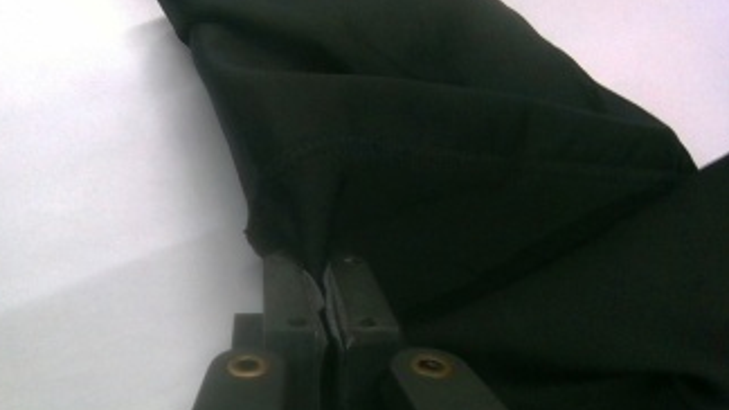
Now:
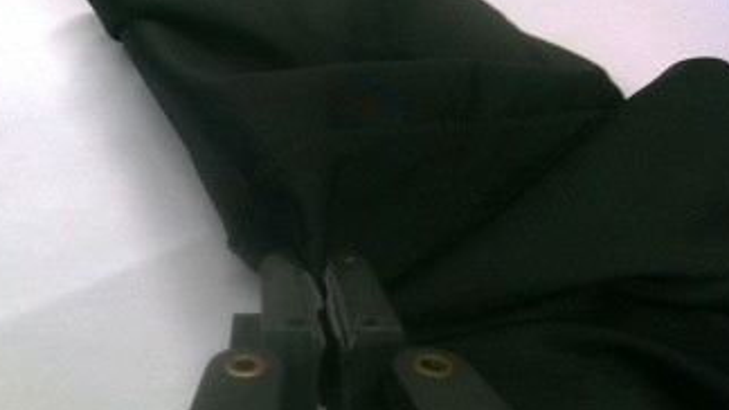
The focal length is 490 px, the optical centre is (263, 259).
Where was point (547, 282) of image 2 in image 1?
[610, 337]
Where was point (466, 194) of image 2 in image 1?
[529, 243]
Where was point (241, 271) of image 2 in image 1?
hidden
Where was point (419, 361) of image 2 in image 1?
on the gripper
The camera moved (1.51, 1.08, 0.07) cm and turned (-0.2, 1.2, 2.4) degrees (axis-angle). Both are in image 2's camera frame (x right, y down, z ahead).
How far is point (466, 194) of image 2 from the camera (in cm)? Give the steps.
Match in image 1: (529, 243)
Lens distortion: small
Corrected for the turn = (529, 243) rotated by (0.2, -1.2, -2.4) degrees = (515, 231)
Disparity in x = 515 - 466 = 49 px
Pixels from centre = 515 - 263 = 252 px
Depth = (focal length · move right - pixels from centre · move ahead) / disparity = (490 · 1.51 - 252 · 0.07) / 49 = (739.9 - 17.64) / 49 = 722.26 / 49 = 14.7 cm
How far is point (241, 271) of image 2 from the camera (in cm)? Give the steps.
Match in image 1: hidden, so can't triangulate
Depth ≈ 12.5 cm
